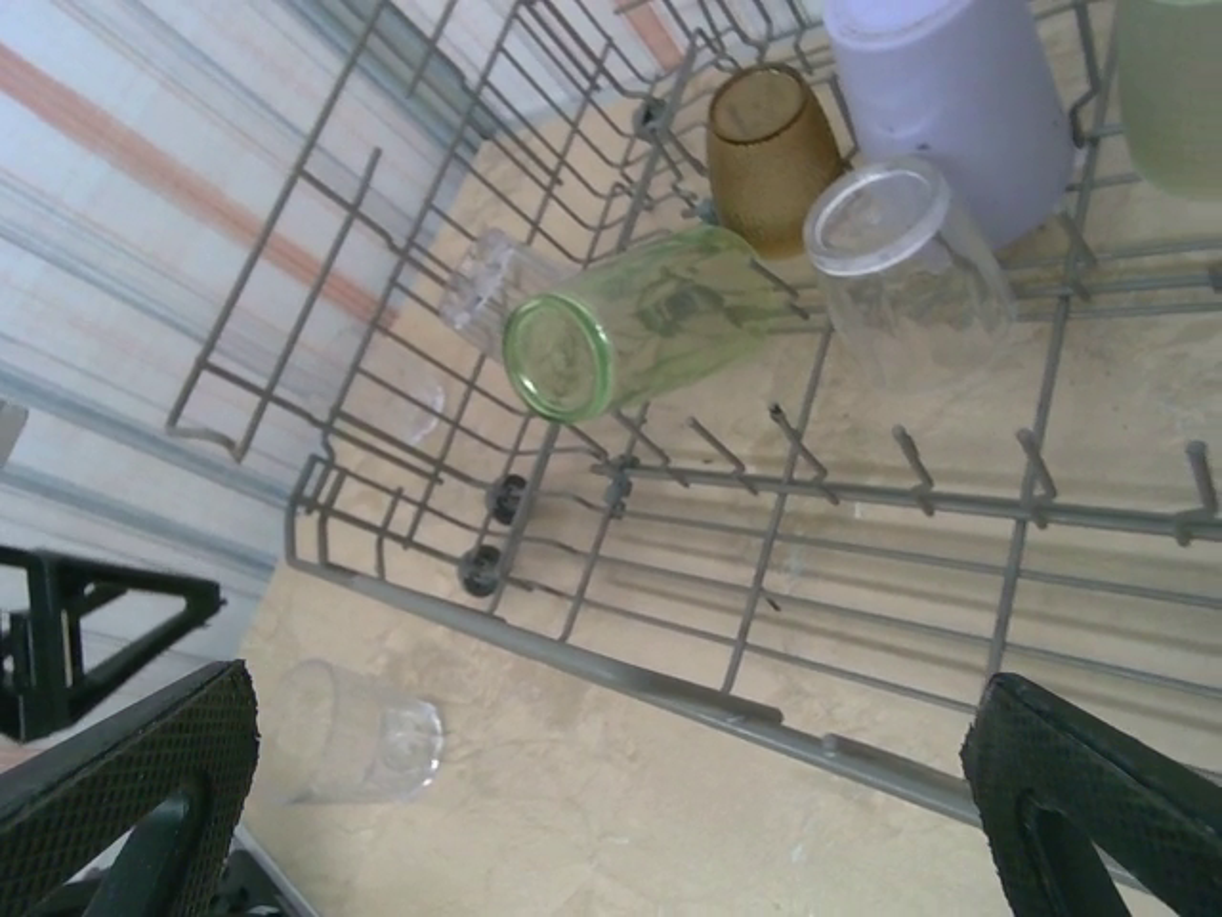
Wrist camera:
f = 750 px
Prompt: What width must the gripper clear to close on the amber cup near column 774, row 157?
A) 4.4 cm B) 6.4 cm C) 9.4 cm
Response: B)

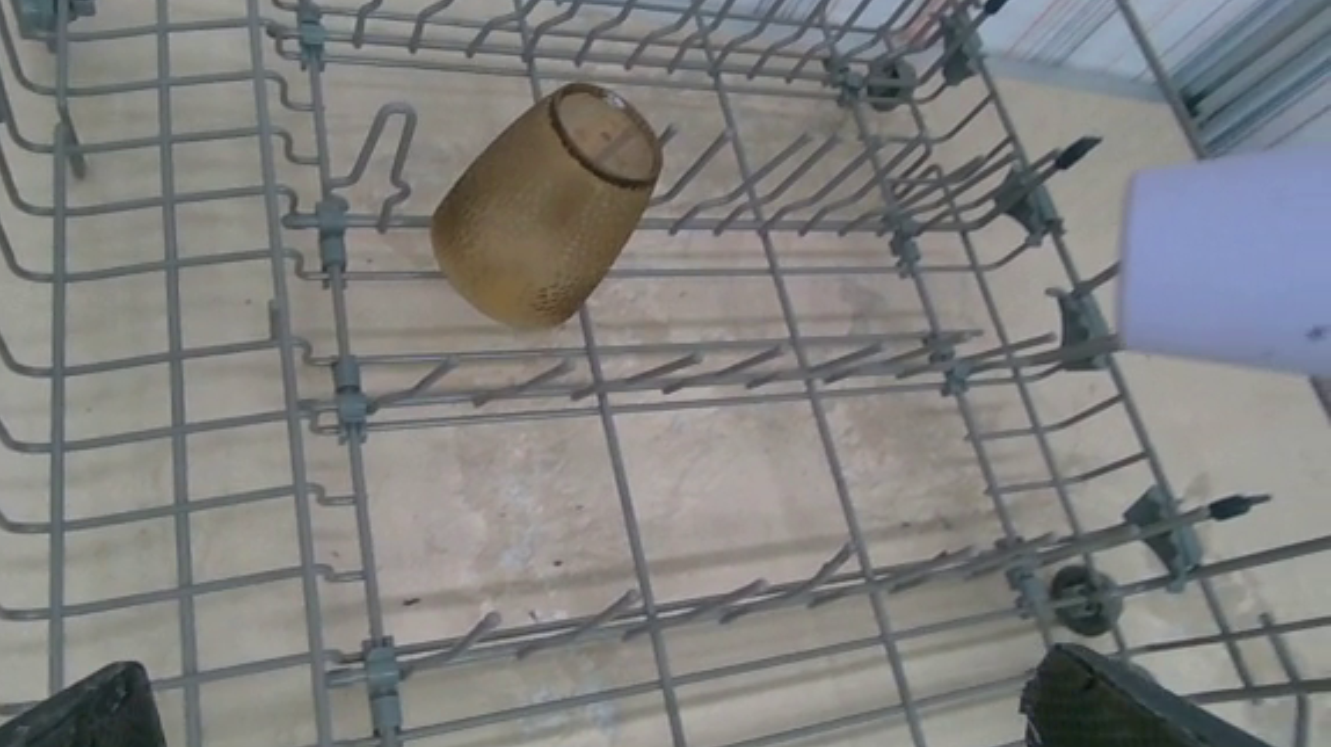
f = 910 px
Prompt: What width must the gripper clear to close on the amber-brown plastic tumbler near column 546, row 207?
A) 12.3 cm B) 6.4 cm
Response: B)

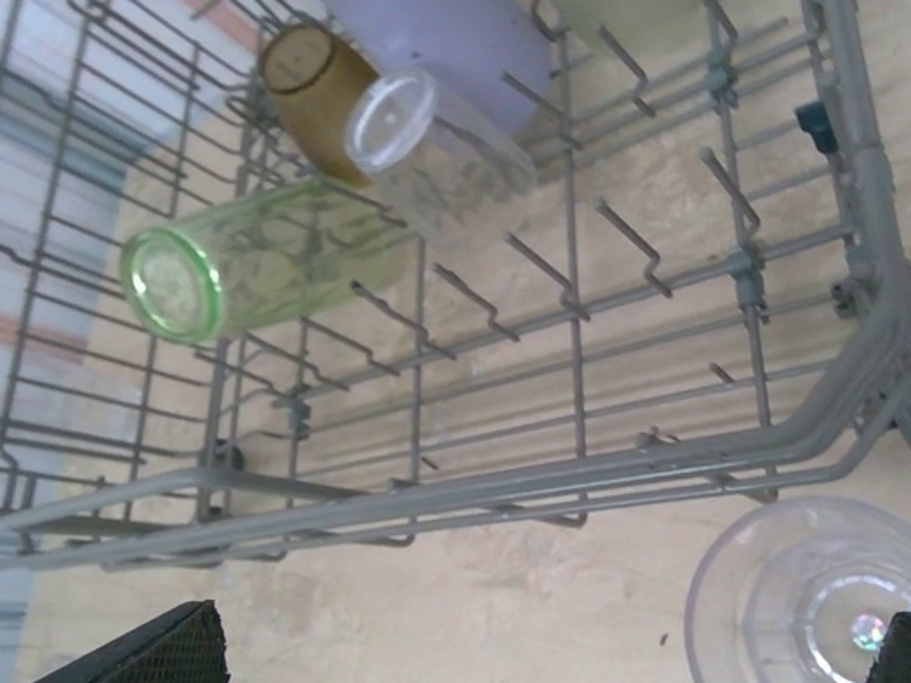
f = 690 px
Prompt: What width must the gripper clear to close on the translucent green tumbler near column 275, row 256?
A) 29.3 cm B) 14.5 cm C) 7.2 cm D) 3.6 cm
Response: C)

